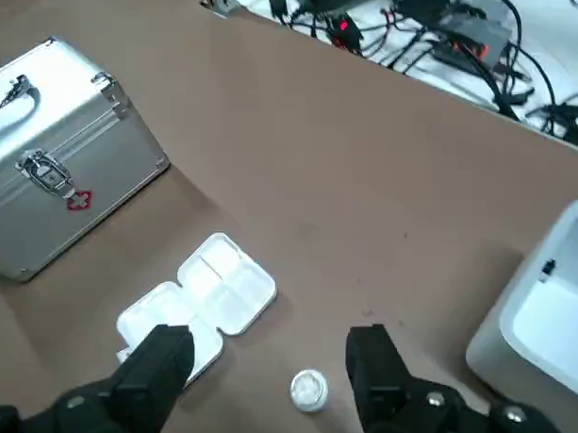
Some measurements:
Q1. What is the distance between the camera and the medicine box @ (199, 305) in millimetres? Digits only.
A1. 402

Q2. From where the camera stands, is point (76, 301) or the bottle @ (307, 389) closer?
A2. bottle @ (307, 389)

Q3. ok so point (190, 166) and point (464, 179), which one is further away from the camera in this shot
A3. point (190, 166)

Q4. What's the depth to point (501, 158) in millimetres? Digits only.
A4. 455

